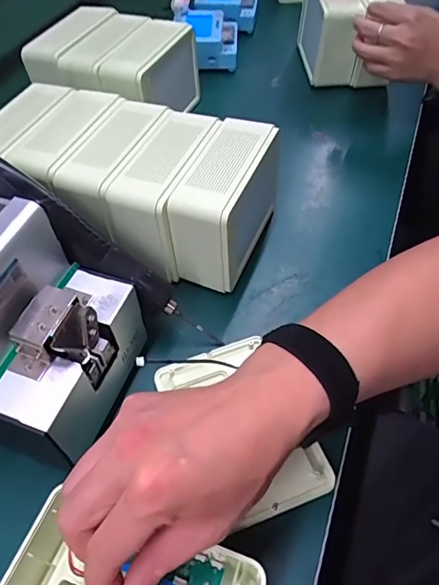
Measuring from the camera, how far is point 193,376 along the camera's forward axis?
0.378 m

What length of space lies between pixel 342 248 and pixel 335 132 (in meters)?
0.212

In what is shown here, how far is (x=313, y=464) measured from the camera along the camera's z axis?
337 mm

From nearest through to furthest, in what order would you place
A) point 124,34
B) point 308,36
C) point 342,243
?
point 342,243 < point 124,34 < point 308,36

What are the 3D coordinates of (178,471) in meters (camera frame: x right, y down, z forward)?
(-0.019, 0.084, 0.219)

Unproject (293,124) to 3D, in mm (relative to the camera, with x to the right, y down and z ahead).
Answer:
(96, -218, 605)

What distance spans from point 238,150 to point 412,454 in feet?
1.149

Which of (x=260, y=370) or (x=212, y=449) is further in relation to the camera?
(x=260, y=370)

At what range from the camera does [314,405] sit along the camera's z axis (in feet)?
0.829

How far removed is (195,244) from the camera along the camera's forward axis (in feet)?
1.323

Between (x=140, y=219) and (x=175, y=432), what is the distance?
0.210m

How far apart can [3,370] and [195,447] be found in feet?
0.513

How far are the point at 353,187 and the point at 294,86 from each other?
22.6cm

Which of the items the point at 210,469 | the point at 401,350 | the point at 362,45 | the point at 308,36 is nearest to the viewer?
the point at 210,469

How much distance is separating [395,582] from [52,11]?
1.307 metres

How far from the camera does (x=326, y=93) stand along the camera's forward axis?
2.116 feet

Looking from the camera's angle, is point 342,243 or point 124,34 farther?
point 124,34

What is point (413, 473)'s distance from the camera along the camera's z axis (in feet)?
1.512

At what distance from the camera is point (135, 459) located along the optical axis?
222 millimetres

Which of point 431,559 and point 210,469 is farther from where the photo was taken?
point 431,559

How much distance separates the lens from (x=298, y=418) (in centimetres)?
24.8

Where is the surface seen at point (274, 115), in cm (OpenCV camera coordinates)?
(7.5, -24.0, 63.4)

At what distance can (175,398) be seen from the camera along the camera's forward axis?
258 mm
